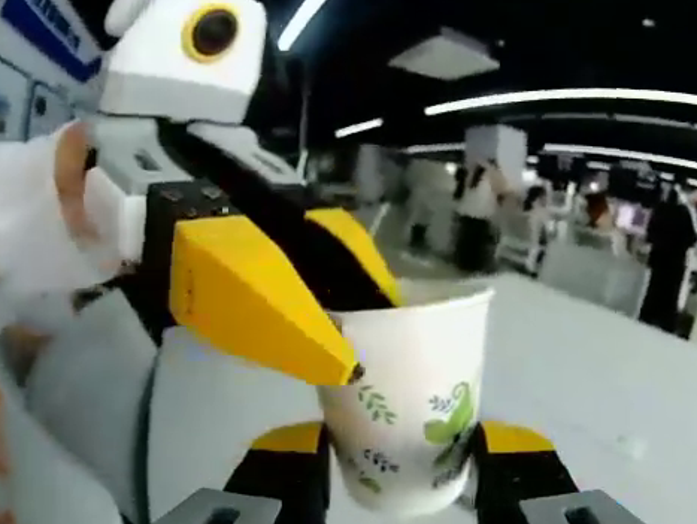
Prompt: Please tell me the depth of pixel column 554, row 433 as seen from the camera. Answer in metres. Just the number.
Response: 0.33

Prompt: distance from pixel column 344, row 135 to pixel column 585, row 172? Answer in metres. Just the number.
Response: 3.76

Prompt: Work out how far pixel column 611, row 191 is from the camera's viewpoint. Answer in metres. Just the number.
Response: 2.36

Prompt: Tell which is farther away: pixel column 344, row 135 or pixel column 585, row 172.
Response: pixel column 344, row 135

